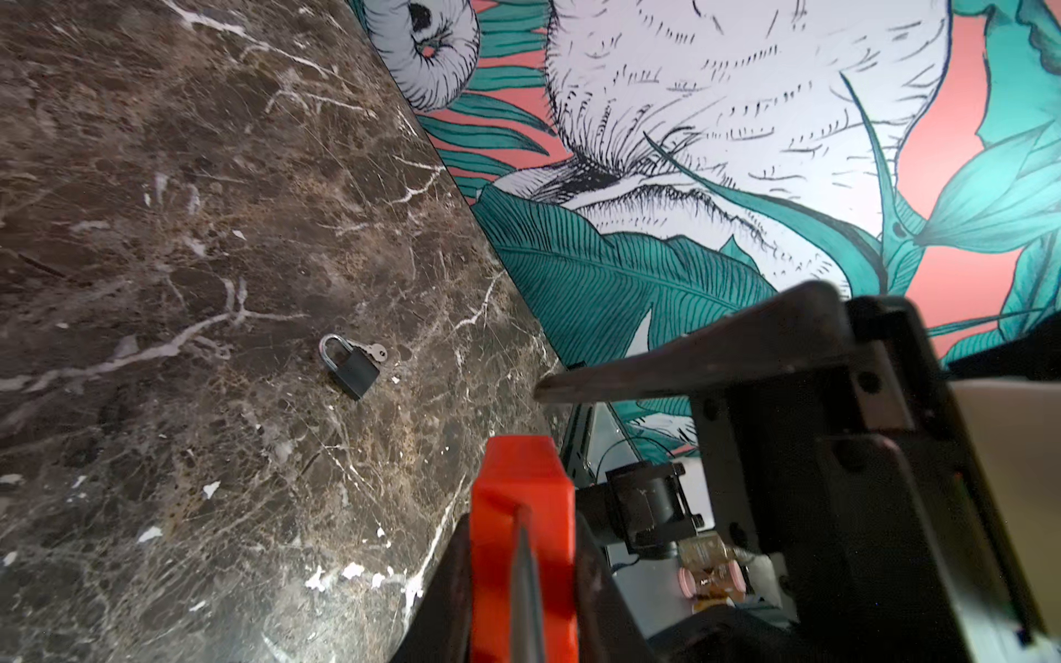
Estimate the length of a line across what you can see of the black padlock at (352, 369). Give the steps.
Real size ≈ 5.1 cm
Opposite edges: (321, 339), (369, 386)
Size in the image = sqrt((369 - 321)^2 + (386 - 339)^2) = 67 px
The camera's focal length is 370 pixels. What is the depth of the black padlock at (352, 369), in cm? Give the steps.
Depth = focal length * real size / size in the image = 370 * 5.1 / 67 = 28.2 cm
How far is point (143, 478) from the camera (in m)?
0.184
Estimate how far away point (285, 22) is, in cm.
40.7
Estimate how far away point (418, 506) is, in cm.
30.4
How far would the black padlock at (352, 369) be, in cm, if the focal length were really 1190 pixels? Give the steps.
Depth = focal length * real size / size in the image = 1190 * 5.1 / 67 = 90.6 cm
